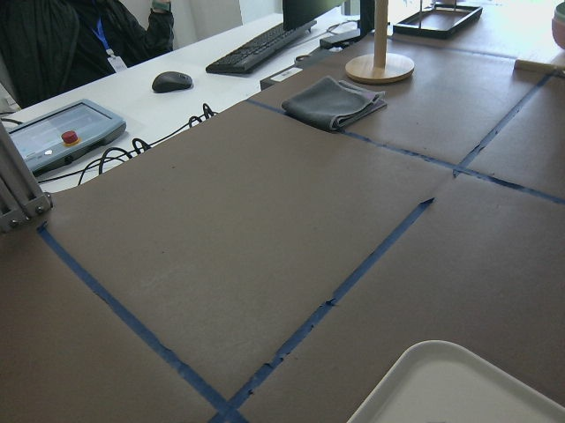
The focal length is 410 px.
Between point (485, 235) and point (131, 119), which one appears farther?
point (131, 119)

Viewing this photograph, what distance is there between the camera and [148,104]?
1.008m

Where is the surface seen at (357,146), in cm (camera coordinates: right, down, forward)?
(10.6, -9.5, 58.0)

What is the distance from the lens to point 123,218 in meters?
0.504

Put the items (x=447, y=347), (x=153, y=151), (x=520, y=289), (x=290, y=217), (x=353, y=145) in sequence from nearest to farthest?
(x=447, y=347)
(x=520, y=289)
(x=290, y=217)
(x=353, y=145)
(x=153, y=151)

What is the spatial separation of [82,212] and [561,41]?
2.615ft

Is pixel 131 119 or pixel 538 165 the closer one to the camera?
pixel 538 165

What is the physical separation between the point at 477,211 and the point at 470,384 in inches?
8.26

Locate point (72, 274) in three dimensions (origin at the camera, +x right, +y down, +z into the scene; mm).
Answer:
(-224, 65, 438)

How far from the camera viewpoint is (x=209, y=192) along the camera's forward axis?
53.1cm

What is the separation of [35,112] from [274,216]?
2.795 feet

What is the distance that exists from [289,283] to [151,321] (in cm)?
13.3

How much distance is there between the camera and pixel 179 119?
3.033 feet

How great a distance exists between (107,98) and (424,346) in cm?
102.0

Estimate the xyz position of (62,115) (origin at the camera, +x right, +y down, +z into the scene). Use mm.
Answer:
(-504, -224, 936)

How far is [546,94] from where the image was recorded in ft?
2.110

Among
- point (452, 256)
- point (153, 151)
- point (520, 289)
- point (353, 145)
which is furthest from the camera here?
point (153, 151)

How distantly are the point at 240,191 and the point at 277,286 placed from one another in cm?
17.0

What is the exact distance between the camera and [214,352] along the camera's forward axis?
349 millimetres

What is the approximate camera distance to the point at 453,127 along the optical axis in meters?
0.594

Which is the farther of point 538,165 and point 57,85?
point 57,85

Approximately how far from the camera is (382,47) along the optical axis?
742 millimetres

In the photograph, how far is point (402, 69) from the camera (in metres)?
0.744
